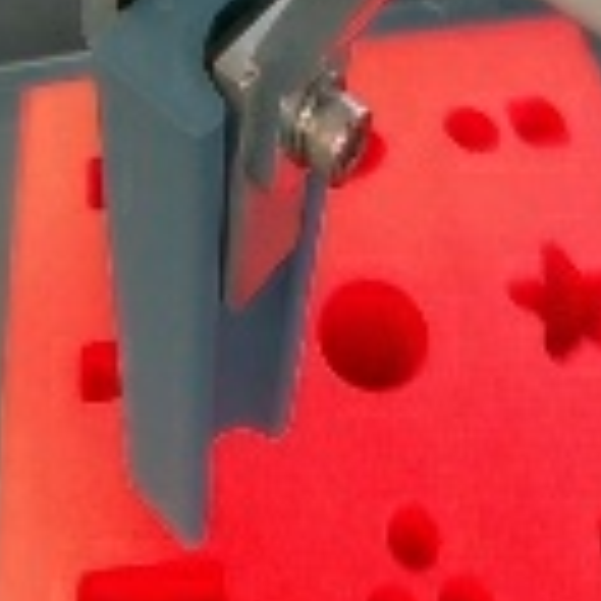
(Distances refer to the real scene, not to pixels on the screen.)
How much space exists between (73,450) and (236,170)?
0.135 meters

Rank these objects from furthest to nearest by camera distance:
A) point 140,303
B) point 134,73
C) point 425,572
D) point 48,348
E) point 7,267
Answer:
point 7,267 → point 48,348 → point 425,572 → point 140,303 → point 134,73

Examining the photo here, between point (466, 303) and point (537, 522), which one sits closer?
point (537, 522)

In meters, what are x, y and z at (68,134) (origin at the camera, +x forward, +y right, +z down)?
(0.310, -0.092, -0.050)

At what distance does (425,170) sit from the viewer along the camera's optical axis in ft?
1.008

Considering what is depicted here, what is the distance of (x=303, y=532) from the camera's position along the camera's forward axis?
0.230 metres

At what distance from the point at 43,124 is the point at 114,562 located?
15.3cm

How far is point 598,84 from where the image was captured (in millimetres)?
336

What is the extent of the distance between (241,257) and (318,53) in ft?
0.107

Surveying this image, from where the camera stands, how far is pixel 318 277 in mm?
274

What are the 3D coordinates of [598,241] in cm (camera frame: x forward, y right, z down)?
(29.3, 9.9, -1.4)

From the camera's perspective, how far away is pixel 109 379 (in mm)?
268

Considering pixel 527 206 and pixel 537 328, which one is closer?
pixel 537 328

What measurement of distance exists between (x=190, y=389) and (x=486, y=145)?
20.5 cm

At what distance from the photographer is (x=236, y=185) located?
0.424ft

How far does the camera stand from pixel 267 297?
164 mm

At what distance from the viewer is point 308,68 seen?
0.115 meters

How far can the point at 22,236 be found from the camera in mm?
281

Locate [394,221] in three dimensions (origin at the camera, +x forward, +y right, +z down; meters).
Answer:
(0.293, 0.032, -0.020)

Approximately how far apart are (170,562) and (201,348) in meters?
0.092

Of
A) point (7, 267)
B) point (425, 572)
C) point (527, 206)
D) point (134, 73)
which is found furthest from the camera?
point (7, 267)

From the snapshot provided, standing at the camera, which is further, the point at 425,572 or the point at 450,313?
the point at 450,313

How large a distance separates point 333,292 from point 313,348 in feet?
0.071
